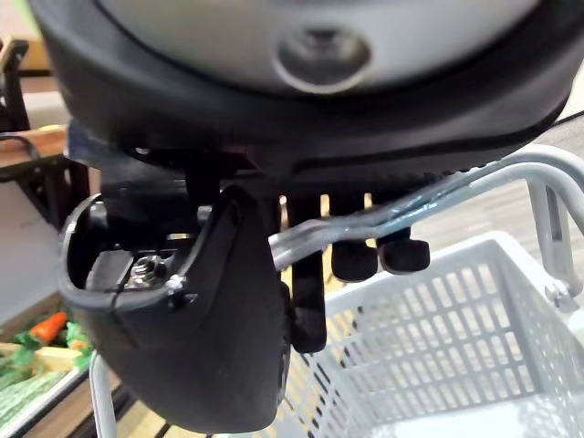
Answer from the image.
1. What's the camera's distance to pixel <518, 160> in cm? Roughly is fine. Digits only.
10
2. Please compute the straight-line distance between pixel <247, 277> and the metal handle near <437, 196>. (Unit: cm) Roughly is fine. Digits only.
7
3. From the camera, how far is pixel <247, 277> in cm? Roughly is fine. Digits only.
7
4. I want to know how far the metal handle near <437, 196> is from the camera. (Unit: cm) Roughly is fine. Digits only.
10
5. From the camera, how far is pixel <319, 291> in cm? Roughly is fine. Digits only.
11
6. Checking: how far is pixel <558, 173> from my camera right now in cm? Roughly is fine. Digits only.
10
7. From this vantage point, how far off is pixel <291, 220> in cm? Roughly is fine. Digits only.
12
